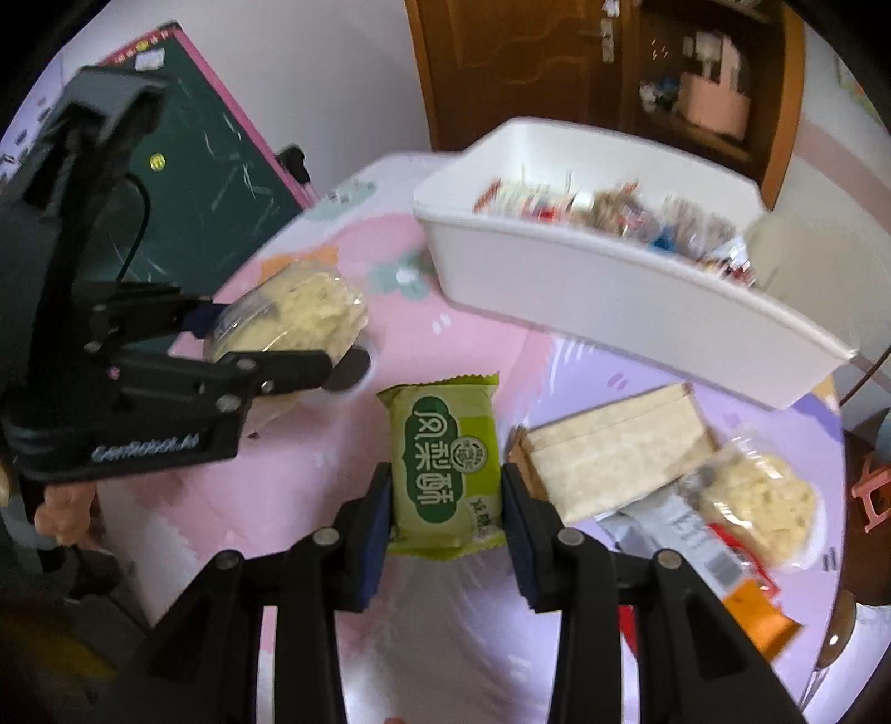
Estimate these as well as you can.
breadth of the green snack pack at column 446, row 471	0.034 m
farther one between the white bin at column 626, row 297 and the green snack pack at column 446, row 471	the white bin
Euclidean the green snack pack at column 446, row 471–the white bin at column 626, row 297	0.144 m
